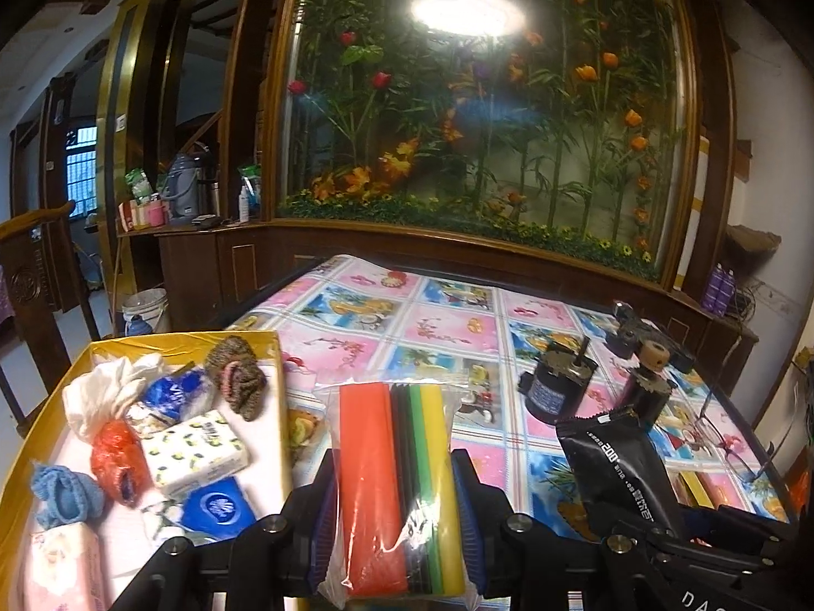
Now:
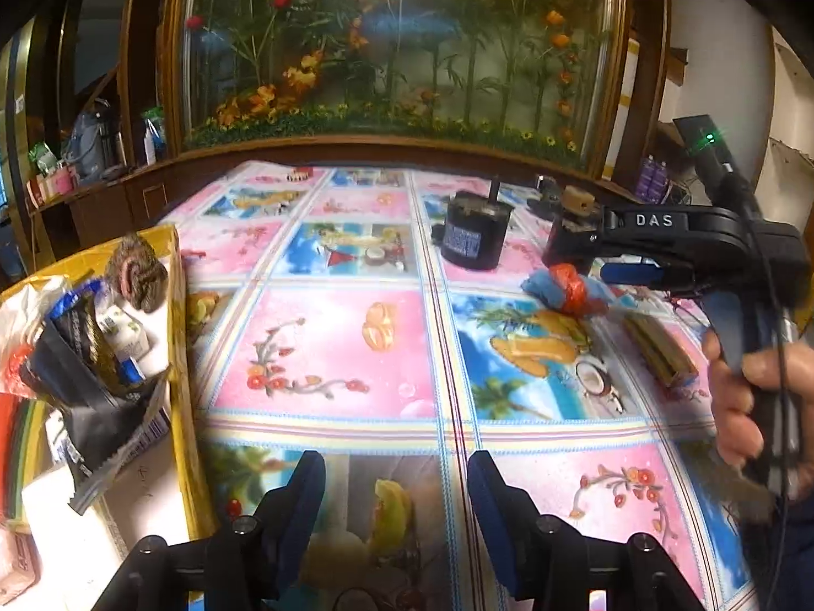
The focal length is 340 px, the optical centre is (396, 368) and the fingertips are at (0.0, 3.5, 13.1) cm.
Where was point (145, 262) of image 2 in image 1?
[249, 372]
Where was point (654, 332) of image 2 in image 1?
[700, 488]
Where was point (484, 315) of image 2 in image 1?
[556, 477]
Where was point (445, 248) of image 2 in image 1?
[529, 400]
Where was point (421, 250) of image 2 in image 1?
[507, 396]
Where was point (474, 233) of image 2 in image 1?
[558, 394]
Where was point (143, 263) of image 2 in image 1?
[246, 372]
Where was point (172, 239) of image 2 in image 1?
[274, 347]
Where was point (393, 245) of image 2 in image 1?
[482, 388]
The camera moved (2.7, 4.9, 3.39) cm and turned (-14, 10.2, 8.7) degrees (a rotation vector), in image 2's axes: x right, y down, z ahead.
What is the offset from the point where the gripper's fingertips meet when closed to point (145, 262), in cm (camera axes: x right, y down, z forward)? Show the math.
Same point in image 1: (249, 372)
Lens distortion: too large to triangulate
Depth by eye ≈ 21.3 cm
Right of the camera ≈ -20.7 cm
Down from the camera ≈ -8.7 cm
From the fingertips = (right, down, depth) − fingertips = (-20.7, -8.7, 21.3) − (0.0, 3.5, 13.1) = (-20.7, -12.2, 8.2) cm
Between the fingers? no
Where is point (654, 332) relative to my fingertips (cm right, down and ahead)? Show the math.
Same point in image 1: (700, 488)
Lens distortion: too large to triangulate
Depth by eye ≈ 23.8 cm
Right of the camera ≈ 23.1 cm
Down from the camera ≈ -3.3 cm
From the fingertips = (right, down, depth) − fingertips = (23.1, -3.3, 23.8) − (0.0, 3.5, 13.1) = (23.1, -6.8, 10.7) cm
Between the fingers? no
